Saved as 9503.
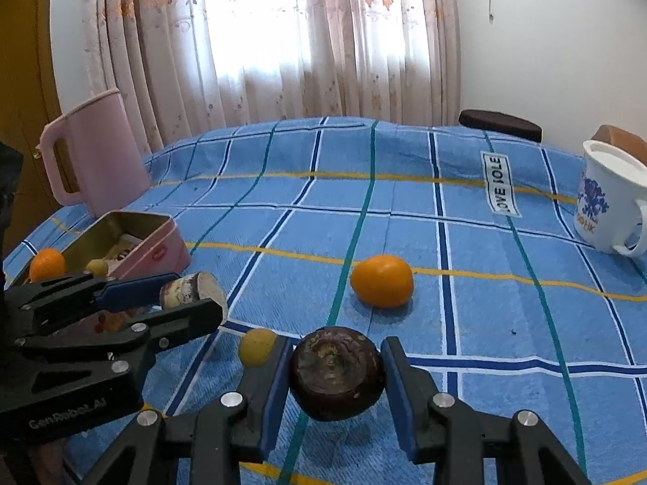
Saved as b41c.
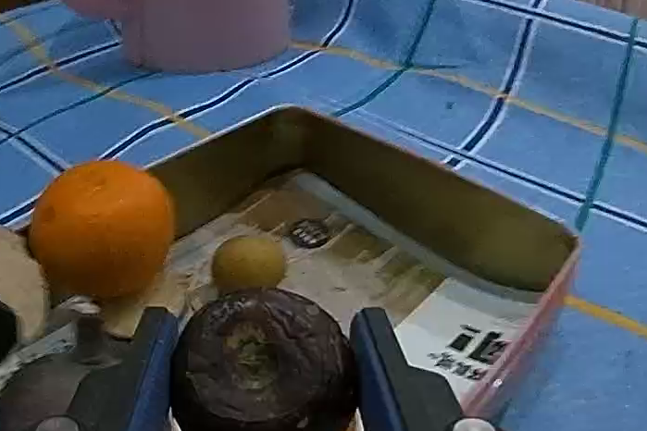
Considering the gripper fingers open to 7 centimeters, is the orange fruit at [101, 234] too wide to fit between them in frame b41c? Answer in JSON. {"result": false}
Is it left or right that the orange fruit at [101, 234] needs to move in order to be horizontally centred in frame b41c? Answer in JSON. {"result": "right"}
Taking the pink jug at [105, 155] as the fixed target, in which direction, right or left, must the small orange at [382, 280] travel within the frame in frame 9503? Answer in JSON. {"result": "left"}
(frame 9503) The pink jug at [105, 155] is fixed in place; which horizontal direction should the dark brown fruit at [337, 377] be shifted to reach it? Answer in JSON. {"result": "left"}
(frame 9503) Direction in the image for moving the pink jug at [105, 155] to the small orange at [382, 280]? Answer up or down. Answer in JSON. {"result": "down"}
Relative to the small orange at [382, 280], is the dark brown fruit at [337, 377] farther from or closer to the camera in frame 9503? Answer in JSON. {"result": "closer"}
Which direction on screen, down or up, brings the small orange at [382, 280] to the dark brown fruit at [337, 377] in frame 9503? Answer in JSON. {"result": "down"}
